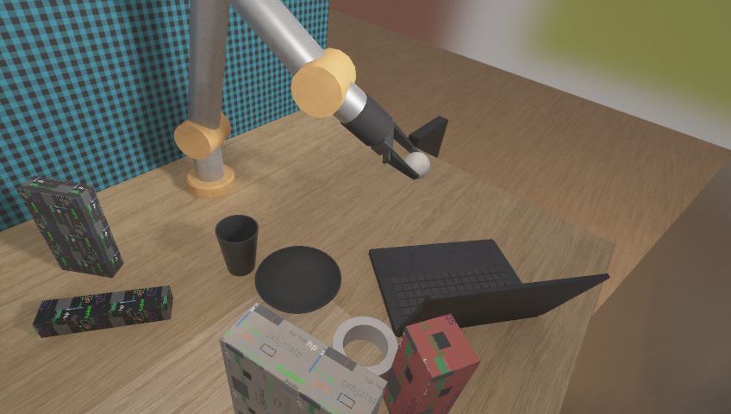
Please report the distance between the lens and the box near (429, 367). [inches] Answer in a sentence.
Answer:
Along the camera's viewing axis, the box near (429, 367) is 18.2 inches out.
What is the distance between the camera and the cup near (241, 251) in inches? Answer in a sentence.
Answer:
The estimated depth of the cup near (241, 251) from the camera is 28.2 inches.
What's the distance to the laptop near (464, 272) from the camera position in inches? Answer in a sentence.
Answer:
From where the picture was taken, the laptop near (464, 272) is about 33.2 inches away.
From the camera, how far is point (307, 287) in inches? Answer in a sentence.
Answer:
Looking through the camera, point (307, 287) is about 30.1 inches away.
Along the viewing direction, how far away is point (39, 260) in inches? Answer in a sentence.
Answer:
In this image, the depth of point (39, 260) is roughly 29.1 inches.
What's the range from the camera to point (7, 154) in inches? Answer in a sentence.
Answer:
In camera coordinates, point (7, 154) has a depth of 28.6 inches.
